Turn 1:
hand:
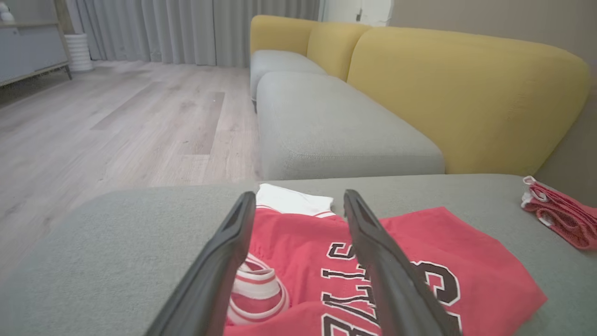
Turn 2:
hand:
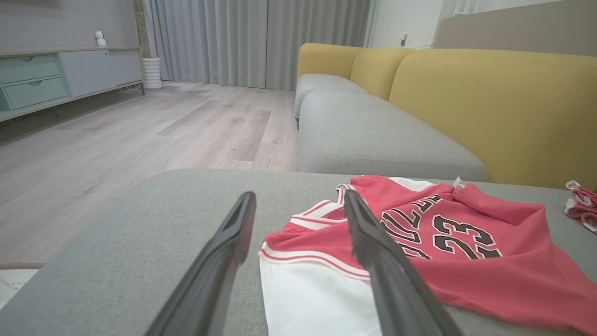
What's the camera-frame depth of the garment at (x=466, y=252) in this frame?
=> 11.1 in
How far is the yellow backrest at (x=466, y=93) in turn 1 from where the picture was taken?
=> 28.1 in
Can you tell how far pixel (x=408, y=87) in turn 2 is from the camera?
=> 52.9 in
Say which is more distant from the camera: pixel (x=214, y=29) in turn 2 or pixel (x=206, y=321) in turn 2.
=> pixel (x=214, y=29) in turn 2
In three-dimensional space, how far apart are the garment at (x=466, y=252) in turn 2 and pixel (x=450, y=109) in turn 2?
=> 35.4 in
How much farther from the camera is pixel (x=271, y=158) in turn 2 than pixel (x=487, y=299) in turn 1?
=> 45.8 in
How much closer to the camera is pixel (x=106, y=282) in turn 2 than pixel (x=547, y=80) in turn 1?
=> 12.5 in
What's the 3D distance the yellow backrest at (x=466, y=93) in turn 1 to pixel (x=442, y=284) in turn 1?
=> 28.6 in
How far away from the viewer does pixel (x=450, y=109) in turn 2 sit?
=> 37.8 in
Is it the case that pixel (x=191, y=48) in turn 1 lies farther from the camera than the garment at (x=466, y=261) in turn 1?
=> yes
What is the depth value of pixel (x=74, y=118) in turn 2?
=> 68.9 in
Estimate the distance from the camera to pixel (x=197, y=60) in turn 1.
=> 127.7 in
